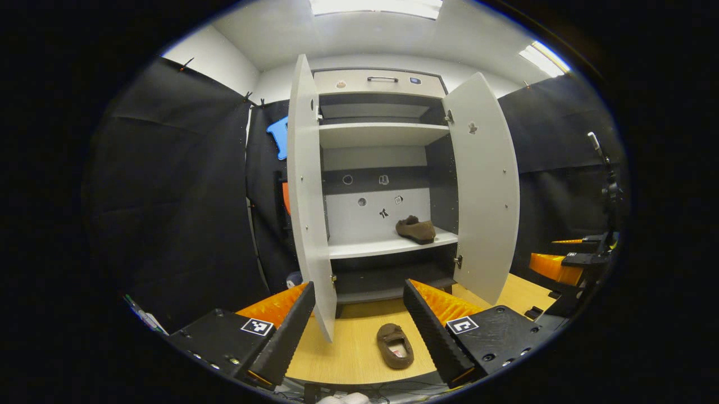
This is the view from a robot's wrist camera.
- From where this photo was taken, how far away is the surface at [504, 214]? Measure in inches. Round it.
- Estimated at 13 in.
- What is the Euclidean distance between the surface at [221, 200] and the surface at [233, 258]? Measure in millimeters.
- Around 424 mm, point to point.
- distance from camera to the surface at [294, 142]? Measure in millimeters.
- Roughly 242 mm from the viewpoint.
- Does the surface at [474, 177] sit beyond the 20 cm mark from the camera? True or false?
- True
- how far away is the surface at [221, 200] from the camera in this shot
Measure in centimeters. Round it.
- The camera is 86 cm from the surface at [221, 200].
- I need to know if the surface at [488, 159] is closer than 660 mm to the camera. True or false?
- True
